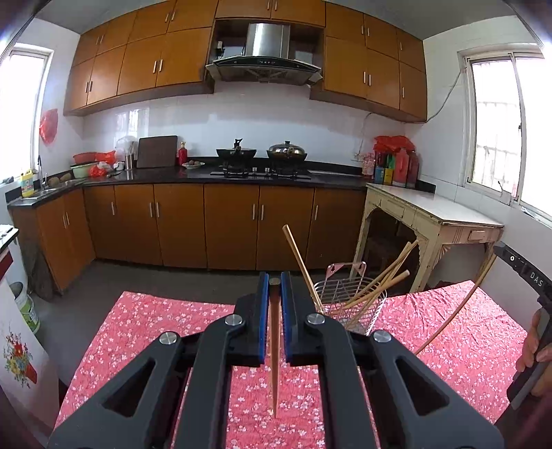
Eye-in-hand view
What's the camera depth reading for pixel (345, 161), in m? No need to be exact. around 1.9 m
What's the camera depth reading for pixel (186, 303), in m? No need to be exact. around 0.4 m
What's the camera depth reading for pixel (353, 149), in m? No need to be exact. around 1.9 m
